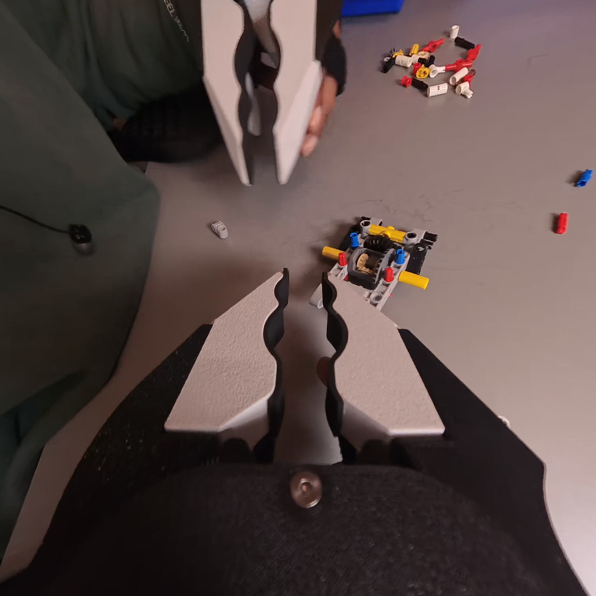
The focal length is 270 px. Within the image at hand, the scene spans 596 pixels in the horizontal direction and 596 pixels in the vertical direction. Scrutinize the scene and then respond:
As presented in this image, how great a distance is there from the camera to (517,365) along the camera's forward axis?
0.477 feet

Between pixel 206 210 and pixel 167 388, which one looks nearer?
pixel 167 388

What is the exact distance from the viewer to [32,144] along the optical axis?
0.186 meters

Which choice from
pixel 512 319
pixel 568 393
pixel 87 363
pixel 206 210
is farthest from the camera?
pixel 206 210

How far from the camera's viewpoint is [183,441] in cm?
6.2

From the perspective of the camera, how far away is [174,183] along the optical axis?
0.917 ft

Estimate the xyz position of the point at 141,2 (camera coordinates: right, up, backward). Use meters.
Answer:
(-0.140, 0.265, -0.250)

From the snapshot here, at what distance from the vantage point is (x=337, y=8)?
0.145 metres

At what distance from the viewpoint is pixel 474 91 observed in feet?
0.811

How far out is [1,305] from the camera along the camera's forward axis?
0.513 feet

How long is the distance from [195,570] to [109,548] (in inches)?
0.57

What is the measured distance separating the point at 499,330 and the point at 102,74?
1.427ft

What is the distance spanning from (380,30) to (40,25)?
0.346m

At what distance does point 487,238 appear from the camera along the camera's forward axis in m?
0.182

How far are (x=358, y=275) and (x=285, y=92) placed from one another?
0.114m

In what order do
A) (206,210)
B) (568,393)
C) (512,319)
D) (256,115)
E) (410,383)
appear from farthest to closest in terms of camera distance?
(206,210)
(256,115)
(512,319)
(568,393)
(410,383)

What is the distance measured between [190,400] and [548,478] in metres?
0.165

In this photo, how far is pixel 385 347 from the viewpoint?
8.5 centimetres

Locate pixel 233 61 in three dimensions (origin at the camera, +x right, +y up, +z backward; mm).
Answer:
(-37, 136, -158)

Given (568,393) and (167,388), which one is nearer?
(167,388)

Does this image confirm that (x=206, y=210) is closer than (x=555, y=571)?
No

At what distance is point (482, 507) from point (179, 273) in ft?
0.748

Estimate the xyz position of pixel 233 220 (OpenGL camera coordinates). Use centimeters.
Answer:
(-5.6, 6.7, -24.0)
